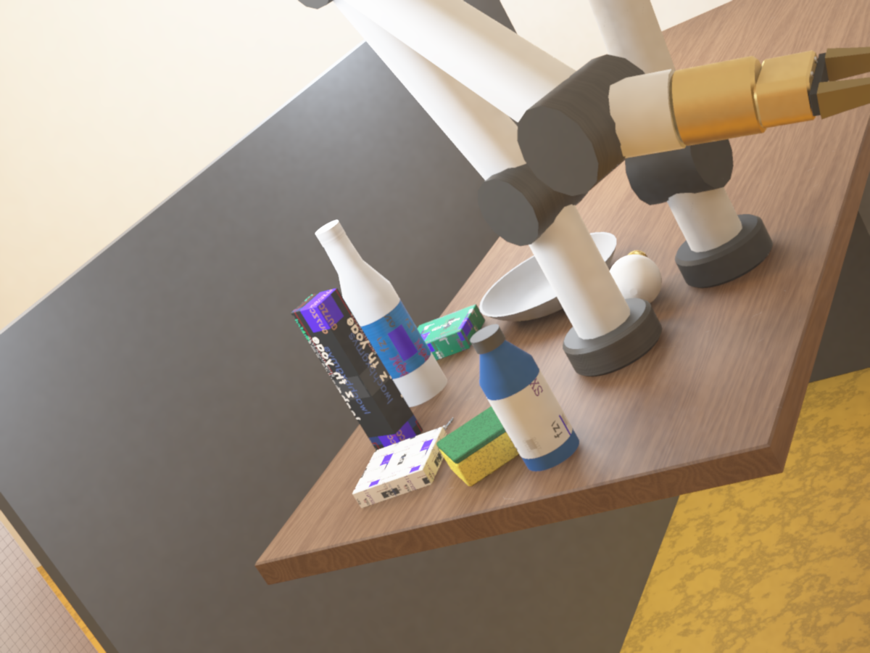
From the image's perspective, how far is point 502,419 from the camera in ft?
4.03

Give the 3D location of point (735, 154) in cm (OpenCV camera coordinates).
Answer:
(39.8, -22.7, 175.4)

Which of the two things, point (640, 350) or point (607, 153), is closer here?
point (607, 153)

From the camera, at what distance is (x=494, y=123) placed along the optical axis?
1.30 meters

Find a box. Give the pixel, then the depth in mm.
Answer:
[452,331], 1630 mm

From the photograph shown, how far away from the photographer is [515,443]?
4.065 feet

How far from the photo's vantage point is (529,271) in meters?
1.69

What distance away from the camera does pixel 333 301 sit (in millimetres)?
1408

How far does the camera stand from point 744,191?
1.62 meters

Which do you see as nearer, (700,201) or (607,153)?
(607,153)

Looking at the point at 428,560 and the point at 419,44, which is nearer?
the point at 419,44

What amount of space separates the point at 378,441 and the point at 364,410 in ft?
0.14

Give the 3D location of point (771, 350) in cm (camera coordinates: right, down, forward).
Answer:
(30.7, 2.2, 121.1)

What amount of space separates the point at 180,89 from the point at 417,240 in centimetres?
180.2

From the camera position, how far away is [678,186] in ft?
4.51

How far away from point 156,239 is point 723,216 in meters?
0.78

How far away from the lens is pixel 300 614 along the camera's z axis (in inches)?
71.13

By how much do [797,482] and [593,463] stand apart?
1.58 m
